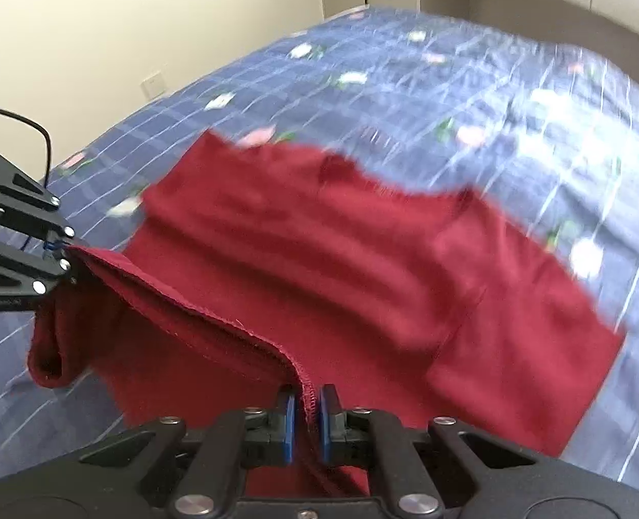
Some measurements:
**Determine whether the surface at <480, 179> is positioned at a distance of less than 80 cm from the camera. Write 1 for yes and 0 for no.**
1

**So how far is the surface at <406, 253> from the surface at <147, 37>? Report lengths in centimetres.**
Roughly 137.7 cm.

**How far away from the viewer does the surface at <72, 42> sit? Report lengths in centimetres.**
Roughly 93.7 cm.

